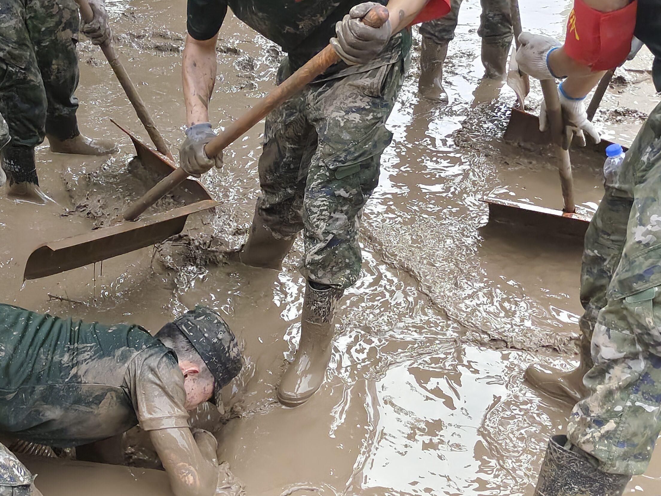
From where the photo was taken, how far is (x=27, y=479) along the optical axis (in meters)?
2.04

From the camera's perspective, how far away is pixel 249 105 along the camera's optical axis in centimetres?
463

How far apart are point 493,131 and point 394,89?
6.91 feet

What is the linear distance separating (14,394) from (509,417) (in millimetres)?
1767

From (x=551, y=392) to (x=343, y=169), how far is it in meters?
1.17

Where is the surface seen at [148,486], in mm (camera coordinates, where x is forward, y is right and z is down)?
(2418, -606, 795)

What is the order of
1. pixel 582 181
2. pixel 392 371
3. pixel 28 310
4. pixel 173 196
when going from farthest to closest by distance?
pixel 582 181
pixel 173 196
pixel 392 371
pixel 28 310

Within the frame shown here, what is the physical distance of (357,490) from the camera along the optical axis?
8.21 feet

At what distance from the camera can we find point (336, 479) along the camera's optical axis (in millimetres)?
2528

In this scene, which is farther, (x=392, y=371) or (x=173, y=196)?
(x=173, y=196)

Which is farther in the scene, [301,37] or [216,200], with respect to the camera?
[216,200]

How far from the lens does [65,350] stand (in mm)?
2362

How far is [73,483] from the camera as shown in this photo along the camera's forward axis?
239 cm

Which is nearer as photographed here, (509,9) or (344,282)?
(344,282)

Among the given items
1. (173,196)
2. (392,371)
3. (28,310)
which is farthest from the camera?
(173,196)

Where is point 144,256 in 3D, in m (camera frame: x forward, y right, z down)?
(3.49, -0.89, 0.04)

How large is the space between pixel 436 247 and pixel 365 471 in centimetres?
143

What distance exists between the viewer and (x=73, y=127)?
4038 mm

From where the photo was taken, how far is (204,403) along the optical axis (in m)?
2.82

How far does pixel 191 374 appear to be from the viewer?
2517 millimetres

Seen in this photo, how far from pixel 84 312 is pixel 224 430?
881 millimetres

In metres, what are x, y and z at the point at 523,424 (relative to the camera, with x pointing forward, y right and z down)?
(2.84, 0.70, 0.65)

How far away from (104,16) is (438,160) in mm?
2019
